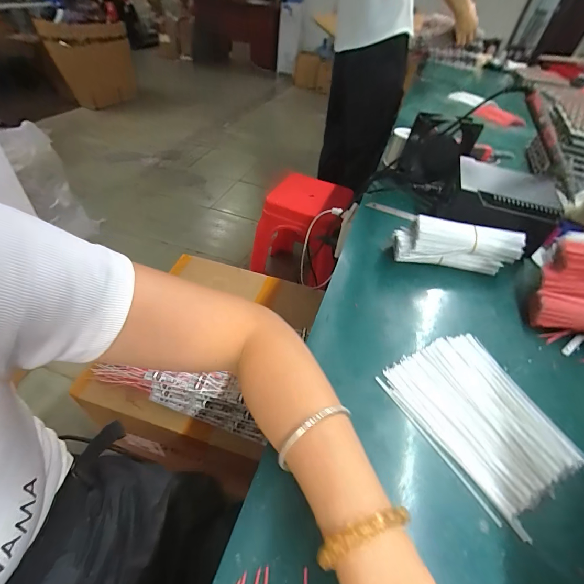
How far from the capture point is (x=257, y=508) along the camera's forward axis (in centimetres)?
22.8

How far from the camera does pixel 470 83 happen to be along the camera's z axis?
1.326 meters

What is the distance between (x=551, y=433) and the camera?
299 millimetres

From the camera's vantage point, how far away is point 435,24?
107.0 centimetres

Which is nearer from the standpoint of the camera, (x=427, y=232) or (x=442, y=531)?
(x=442, y=531)

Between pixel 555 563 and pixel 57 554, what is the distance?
404 mm

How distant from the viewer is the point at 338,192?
3.574 feet

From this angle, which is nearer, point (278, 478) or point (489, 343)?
point (278, 478)

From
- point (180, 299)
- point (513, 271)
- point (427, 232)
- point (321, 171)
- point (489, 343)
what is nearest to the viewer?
point (180, 299)

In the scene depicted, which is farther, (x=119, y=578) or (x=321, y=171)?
(x=321, y=171)

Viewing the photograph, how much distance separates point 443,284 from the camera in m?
0.433

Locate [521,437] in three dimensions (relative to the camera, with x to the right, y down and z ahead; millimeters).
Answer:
(205, 131, 286)

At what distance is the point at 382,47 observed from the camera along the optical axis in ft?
2.793

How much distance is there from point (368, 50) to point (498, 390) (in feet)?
2.975

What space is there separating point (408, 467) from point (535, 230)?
0.379m

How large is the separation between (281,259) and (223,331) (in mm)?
1302

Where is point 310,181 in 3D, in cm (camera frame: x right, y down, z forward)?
(6.1, -38.1, 109.5)

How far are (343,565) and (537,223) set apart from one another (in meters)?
0.475

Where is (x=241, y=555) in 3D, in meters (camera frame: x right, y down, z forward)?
(-0.035, 0.178, 0.210)

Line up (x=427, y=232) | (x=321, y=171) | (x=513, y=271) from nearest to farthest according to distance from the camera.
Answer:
(x=427, y=232), (x=513, y=271), (x=321, y=171)

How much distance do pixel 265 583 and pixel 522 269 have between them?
488mm

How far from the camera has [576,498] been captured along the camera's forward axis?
271mm

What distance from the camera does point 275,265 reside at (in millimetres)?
1560
